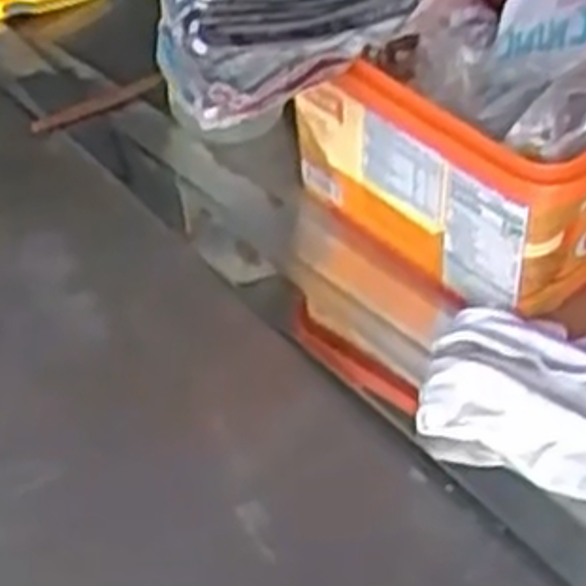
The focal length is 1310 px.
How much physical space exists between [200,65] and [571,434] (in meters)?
0.236

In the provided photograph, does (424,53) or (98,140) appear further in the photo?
(98,140)

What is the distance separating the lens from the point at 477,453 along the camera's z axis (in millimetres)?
615

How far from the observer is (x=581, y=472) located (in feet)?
1.944

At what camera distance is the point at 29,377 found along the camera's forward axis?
25.83 inches

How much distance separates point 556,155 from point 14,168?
0.333 meters

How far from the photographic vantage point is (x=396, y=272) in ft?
2.273

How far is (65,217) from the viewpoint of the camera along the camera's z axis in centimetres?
73.5

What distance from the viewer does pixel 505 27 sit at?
63.0cm

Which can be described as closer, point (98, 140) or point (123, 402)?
point (123, 402)

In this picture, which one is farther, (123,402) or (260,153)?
(260,153)

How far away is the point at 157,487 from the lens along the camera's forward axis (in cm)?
60.9

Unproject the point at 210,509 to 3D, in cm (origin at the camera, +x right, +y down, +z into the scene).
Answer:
(-3.8, 10.0, 60.1)

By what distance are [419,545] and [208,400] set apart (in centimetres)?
12.9

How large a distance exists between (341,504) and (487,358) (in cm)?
9.4

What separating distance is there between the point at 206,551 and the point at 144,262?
177 millimetres

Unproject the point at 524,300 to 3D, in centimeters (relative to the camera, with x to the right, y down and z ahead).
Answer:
(11.1, 0.4, 63.9)

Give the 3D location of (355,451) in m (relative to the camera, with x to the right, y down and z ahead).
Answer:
(0.030, 0.076, 0.626)

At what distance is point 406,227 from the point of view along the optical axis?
678 millimetres

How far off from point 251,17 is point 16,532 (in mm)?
258

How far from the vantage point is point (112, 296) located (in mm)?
683
